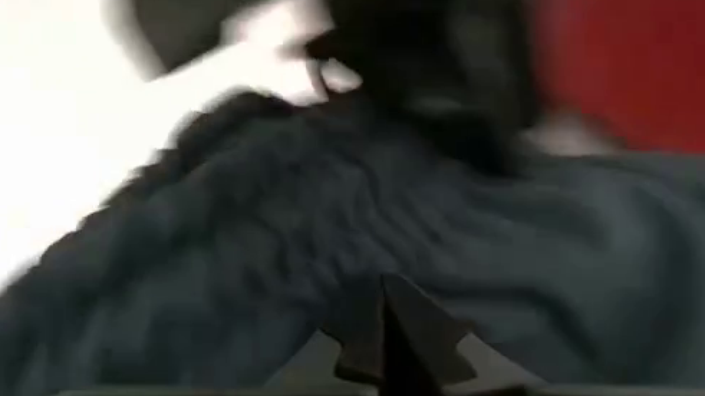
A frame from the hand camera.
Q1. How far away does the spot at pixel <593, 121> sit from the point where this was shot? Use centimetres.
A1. 35.9 centimetres.

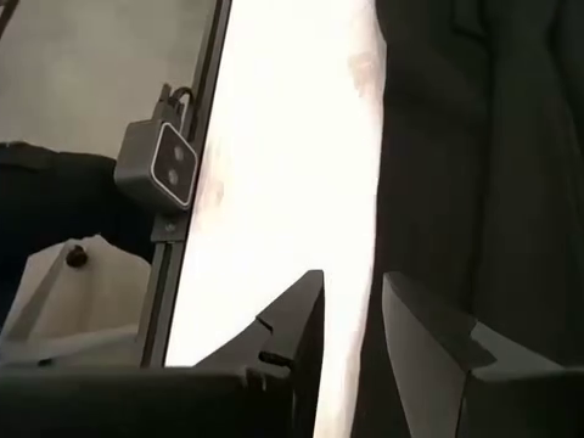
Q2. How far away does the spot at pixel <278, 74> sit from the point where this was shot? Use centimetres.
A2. 31.5 centimetres.

